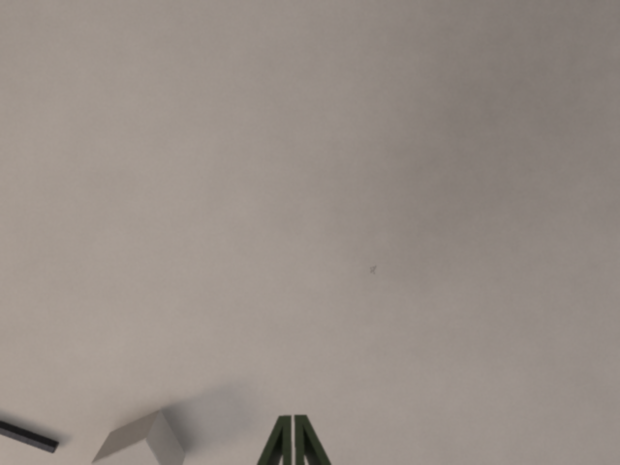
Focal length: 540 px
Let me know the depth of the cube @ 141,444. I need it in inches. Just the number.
8.7
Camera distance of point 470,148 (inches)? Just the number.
9.1
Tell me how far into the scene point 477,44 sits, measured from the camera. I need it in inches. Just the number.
8.8
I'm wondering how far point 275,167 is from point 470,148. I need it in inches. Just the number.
3.3
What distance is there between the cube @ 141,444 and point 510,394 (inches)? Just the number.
6.5
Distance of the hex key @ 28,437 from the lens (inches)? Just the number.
9.4
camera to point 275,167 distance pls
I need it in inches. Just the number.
9.0
